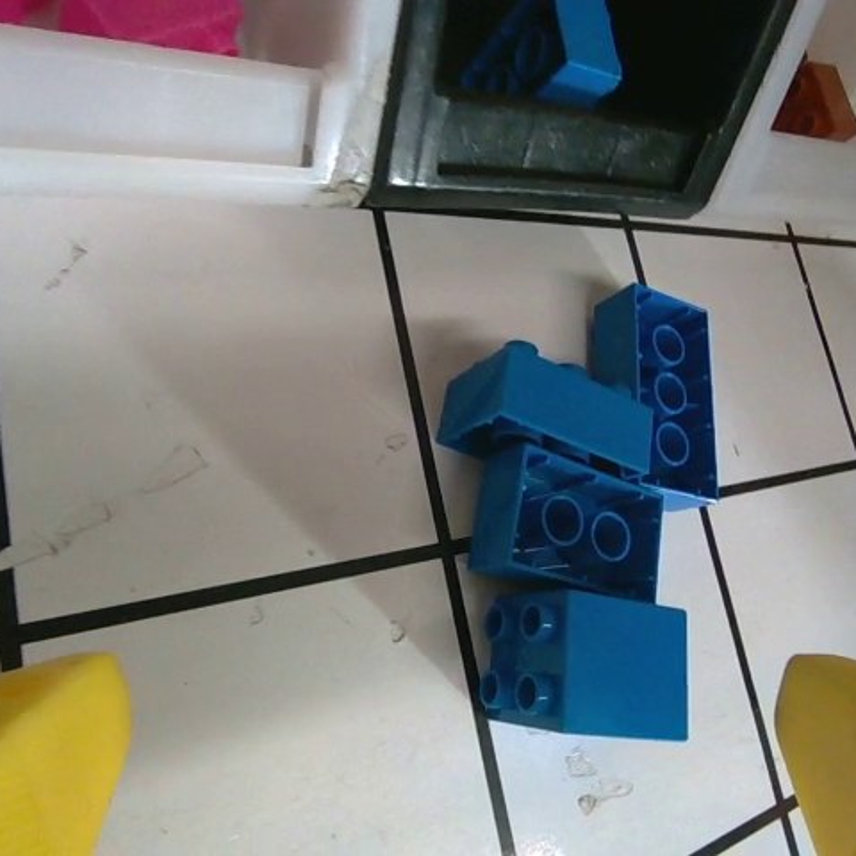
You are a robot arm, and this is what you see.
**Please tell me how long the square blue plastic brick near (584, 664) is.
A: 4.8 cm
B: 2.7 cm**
A

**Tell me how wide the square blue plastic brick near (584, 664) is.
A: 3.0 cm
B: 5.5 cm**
A

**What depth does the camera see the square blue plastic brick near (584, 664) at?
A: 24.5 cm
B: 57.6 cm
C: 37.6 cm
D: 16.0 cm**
D

